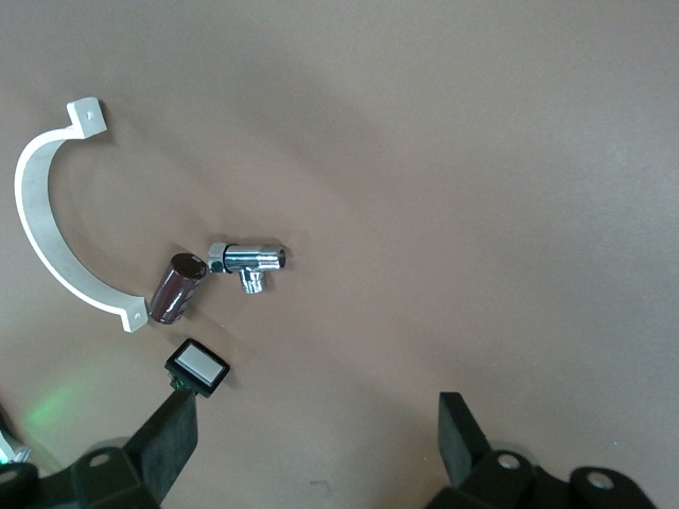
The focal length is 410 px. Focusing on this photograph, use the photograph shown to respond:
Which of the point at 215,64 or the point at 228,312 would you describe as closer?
the point at 215,64

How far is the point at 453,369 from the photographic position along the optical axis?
0.33 meters

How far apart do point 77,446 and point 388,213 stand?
1.669 feet

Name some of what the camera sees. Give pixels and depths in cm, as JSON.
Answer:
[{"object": "curved white bracket", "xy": [42, 228], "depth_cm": 36.4}, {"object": "chrome fitting", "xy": [249, 260], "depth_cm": 31.4}, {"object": "dark cylinder", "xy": [175, 286], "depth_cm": 33.3}, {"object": "white-faced switch", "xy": [197, 367], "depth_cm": 37.3}]

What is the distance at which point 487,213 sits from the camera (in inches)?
10.82

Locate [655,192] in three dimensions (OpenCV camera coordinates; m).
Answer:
(0.188, -0.040, 0.245)

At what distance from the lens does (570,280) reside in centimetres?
27.9

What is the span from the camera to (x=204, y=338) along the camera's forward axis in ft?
1.27

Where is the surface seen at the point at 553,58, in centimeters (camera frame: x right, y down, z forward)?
(11.9, -11.3, 23.0)

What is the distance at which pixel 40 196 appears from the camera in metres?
0.36

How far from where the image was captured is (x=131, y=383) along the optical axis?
1.443 ft

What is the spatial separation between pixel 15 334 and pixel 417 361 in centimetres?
44.1

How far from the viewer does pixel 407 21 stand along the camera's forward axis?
24.1 centimetres

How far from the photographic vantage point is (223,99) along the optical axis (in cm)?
28.7

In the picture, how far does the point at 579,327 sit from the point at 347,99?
0.23 meters

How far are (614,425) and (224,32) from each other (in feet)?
1.33

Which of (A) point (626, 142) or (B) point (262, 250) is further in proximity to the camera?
(B) point (262, 250)

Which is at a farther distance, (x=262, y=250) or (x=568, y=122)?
(x=262, y=250)
